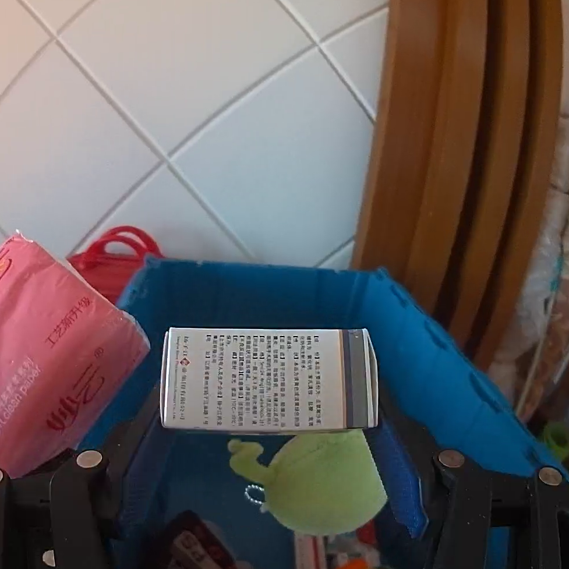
> how wide would u say the white medicine box seen at (272,377) is
In inches, please. Reply in plain English.
1.1 in, roughly.
> Depth estimate for the white medicine box seen at (272,377), please. In inches, please. Reply in plain English.
Close to 3.7 in.
> How long is the white medicine box seen at (272,377), measured along its longest visible side? In inches, please. Reply in plain English.
Around 2.4 in, longest side.
> Please report the distance between the lens and the blue bin seen at (424,337). In inches, please. Reply in plain English.
Its depth is about 17.3 in.
